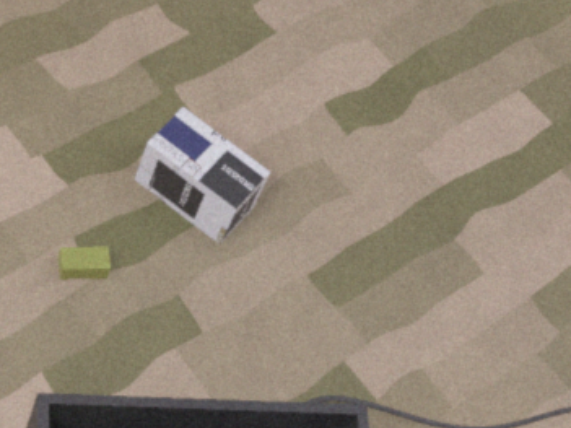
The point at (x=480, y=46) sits 6.3 ft from the camera.
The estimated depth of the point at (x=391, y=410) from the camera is 5.4 ft.
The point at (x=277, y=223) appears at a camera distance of 5.7 ft.
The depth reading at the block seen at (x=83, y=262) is 5.3 ft.
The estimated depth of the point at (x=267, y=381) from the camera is 5.3 ft.
